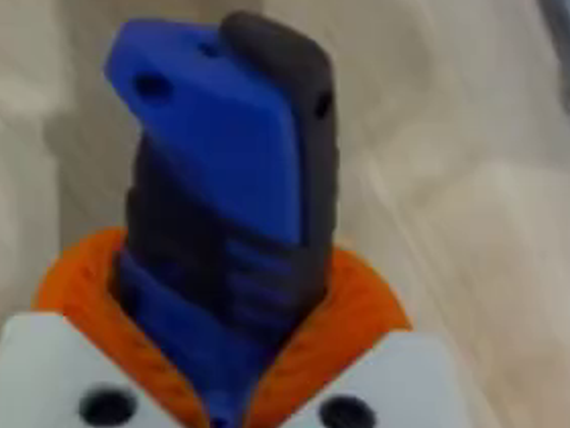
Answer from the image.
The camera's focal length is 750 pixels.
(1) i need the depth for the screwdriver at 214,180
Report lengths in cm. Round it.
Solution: Maybe 15 cm.
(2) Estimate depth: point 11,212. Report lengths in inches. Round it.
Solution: It's about 10 in away.
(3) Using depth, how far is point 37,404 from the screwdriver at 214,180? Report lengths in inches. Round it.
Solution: approx 2 in
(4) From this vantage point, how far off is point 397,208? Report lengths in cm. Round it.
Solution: Maybe 32 cm.
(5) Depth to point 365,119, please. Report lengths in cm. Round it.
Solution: 29 cm.
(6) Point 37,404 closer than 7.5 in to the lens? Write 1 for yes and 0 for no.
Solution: 1
